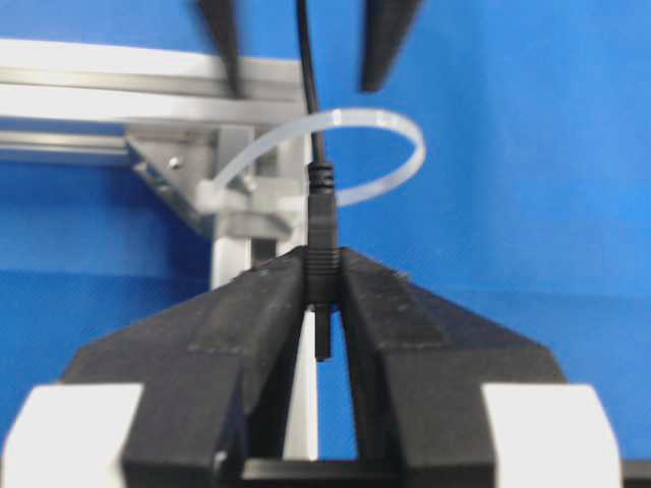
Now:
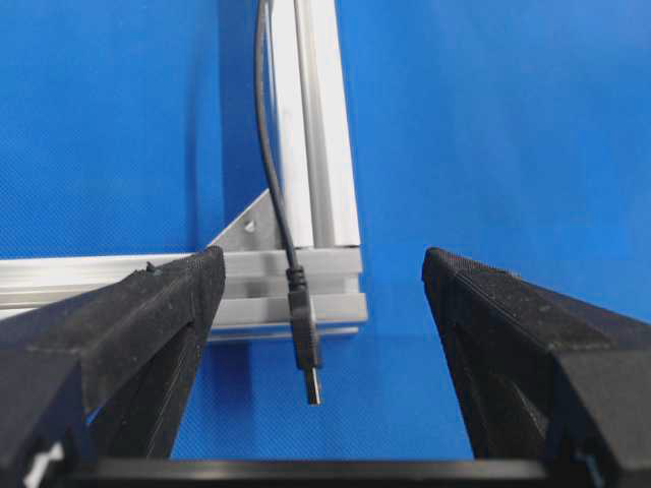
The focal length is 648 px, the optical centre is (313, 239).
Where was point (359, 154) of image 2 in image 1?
out of view
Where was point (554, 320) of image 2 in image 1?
on the gripper
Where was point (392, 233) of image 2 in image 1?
out of view
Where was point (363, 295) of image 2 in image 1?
out of view
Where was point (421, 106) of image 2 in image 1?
out of view
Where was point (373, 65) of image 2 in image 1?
out of view
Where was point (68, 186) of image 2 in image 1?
out of view
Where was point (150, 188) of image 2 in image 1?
out of view
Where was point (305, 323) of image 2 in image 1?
moved
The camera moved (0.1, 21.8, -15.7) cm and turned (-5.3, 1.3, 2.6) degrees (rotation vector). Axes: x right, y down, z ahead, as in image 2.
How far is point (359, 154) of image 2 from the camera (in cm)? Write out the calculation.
In image 1: out of view, so can't triangulate
Depth ≈ 29.5 cm
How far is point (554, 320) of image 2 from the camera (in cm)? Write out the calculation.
In image 1: it moves with the camera, so can't triangulate
Depth ≈ 9.5 cm
